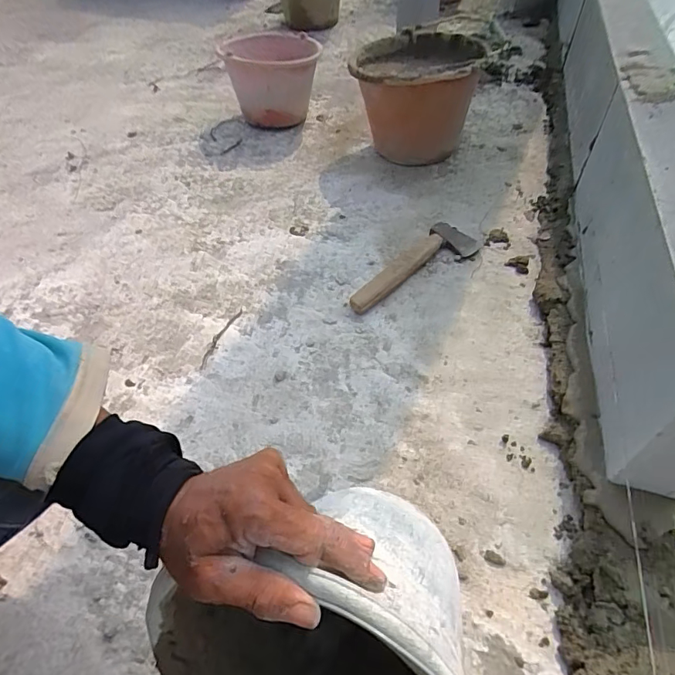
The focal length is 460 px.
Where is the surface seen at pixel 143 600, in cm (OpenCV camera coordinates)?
(-20.1, 27.3, 47.8)

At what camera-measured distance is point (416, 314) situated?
0.738 meters

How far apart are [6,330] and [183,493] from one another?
165 mm

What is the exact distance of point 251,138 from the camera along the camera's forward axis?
3.638 ft

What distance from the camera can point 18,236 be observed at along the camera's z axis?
89.9 centimetres

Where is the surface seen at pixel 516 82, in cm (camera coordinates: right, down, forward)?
(50.6, -72.2, 130.3)

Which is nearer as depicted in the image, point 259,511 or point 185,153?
point 259,511

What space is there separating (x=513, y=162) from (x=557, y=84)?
36.4 centimetres

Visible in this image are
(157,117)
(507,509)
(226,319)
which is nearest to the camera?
(507,509)

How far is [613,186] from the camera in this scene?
2.217 ft

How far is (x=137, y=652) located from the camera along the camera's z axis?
44.9cm

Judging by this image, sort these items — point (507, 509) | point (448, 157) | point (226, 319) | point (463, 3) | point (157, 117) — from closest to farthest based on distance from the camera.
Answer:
point (507, 509) < point (226, 319) < point (448, 157) < point (157, 117) < point (463, 3)

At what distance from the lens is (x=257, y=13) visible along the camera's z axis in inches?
69.52

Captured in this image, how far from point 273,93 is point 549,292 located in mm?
787

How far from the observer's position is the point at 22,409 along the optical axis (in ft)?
0.958

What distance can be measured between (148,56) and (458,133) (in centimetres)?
107.2

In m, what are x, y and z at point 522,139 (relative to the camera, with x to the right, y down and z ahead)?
(0.438, -0.469, 1.091)

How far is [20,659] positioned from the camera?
1.485 ft

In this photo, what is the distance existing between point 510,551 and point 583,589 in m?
0.073

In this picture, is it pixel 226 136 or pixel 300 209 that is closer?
pixel 300 209

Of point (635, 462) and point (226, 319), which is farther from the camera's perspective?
point (226, 319)

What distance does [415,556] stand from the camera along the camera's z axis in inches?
13.61

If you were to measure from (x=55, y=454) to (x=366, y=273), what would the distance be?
587 mm
